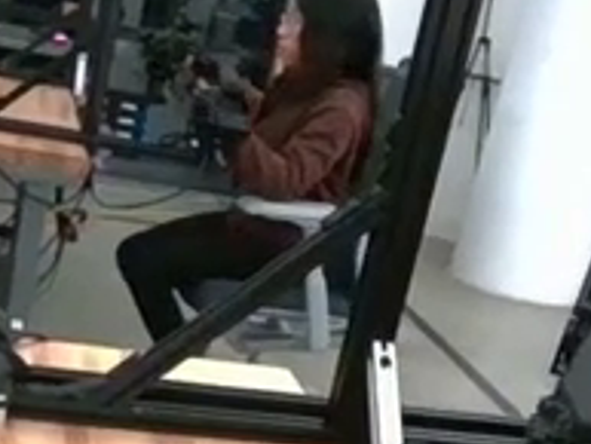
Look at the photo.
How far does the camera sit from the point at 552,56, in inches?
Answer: 166.7in
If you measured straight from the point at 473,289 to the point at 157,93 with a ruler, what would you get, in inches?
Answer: 84.0in
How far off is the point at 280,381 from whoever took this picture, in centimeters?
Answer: 97.2cm
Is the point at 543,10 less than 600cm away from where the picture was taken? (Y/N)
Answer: Y
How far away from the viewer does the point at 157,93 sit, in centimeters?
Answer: 307.6cm
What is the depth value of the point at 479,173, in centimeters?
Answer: 453.0cm
